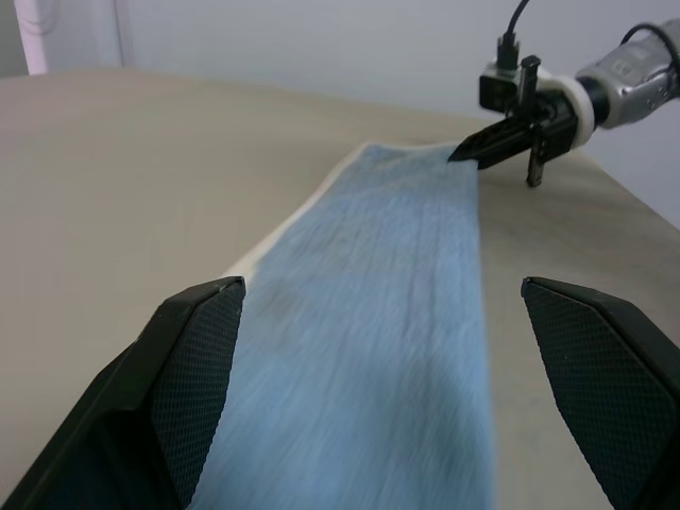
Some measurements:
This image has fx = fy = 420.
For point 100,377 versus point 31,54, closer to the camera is point 100,377.
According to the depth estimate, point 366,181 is thirty-two centimetres from the camera.
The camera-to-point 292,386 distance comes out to fourteen centimetres.
